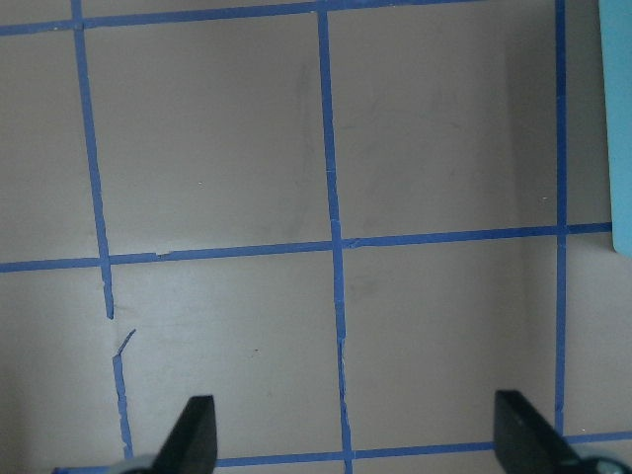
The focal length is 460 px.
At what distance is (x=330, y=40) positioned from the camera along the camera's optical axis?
456 millimetres

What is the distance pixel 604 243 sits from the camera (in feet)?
1.589

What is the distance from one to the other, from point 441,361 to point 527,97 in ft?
0.955

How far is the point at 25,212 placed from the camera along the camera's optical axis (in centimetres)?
47.8

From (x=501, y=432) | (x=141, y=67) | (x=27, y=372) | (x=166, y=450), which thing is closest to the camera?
(x=166, y=450)

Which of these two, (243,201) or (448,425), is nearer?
(243,201)

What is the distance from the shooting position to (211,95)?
0.462 meters

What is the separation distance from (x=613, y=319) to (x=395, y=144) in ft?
1.000

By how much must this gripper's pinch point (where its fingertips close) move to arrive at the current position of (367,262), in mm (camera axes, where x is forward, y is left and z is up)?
(327, -41, 31)

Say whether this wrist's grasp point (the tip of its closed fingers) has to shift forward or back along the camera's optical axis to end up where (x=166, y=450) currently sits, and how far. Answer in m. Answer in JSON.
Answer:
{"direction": "back", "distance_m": 0.048}

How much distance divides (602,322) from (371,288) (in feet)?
0.835

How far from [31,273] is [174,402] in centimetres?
20.7

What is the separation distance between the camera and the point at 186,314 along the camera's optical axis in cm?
49.4

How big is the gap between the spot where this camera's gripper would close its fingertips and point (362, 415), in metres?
0.379

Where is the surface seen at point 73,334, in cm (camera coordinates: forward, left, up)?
(49.7, 26.5, -10.5)

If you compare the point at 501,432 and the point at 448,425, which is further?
the point at 448,425

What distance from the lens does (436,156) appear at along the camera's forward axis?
472mm

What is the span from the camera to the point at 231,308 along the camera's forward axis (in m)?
0.493

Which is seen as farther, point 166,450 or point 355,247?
point 355,247

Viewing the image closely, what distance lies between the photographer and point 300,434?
1.684 feet

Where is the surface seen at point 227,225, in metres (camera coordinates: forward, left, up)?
(0.481, 0.095, 0.012)

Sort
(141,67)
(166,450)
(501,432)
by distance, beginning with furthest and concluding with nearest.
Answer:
(141,67), (501,432), (166,450)

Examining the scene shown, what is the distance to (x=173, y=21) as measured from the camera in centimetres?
45.2

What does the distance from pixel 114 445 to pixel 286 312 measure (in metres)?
0.250

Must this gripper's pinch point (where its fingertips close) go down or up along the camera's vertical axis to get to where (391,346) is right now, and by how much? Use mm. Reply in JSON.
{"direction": "down", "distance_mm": 61}

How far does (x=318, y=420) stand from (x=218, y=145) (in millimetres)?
317

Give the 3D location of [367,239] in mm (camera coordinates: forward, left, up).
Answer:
(483, -52, -3)
